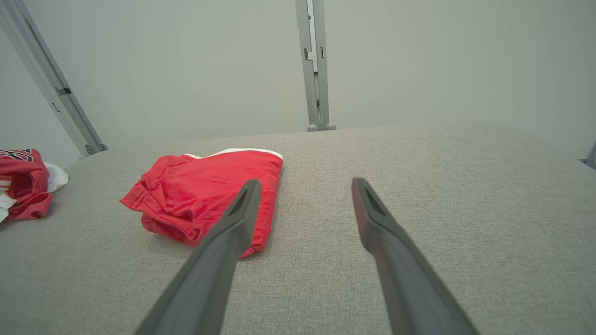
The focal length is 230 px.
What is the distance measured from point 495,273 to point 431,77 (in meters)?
0.710

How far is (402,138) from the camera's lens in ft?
1.397

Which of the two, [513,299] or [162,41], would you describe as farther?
[162,41]

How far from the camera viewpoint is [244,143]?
19.28 inches

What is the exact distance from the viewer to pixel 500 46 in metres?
0.661

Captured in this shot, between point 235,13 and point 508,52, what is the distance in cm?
84.1

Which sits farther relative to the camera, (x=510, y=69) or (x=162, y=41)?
(x=162, y=41)

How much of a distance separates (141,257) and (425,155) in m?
0.417

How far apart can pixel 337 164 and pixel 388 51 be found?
54.8 cm

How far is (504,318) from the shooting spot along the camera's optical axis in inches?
6.82

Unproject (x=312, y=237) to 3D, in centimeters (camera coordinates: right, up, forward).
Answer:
(1.6, -7.7, 25.5)

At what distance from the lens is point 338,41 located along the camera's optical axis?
721 mm

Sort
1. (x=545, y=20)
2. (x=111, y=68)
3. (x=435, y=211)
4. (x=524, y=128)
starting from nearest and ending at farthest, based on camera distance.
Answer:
(x=435, y=211), (x=545, y=20), (x=524, y=128), (x=111, y=68)

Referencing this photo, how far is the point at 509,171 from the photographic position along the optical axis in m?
0.308

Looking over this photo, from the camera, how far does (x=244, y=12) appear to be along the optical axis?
710mm

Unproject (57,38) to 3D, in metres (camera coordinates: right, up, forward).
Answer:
(-0.906, 0.486, 0.809)

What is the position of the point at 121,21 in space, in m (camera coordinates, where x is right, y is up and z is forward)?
(-0.607, 0.503, 0.760)

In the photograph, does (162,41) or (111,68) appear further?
(111,68)

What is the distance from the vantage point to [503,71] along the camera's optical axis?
0.693 metres

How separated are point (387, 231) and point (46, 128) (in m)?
1.190

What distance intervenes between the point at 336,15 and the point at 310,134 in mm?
440

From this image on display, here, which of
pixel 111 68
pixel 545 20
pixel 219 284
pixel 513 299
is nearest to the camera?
pixel 219 284

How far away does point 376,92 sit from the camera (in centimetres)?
78.8
